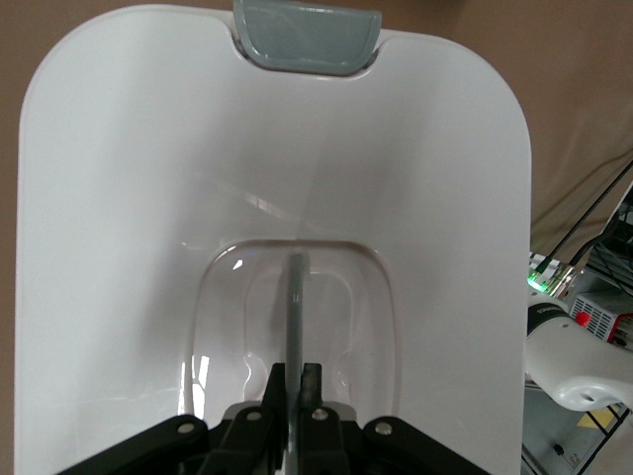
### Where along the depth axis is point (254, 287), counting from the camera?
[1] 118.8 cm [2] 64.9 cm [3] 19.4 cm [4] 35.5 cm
[3]

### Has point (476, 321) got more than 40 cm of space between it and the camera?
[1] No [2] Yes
[1]

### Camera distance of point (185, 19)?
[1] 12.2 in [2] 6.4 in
[2]

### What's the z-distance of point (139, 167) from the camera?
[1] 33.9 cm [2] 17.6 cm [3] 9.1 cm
[2]

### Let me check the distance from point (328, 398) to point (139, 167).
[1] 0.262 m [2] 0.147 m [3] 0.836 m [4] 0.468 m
[2]

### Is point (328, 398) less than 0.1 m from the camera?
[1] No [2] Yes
[1]

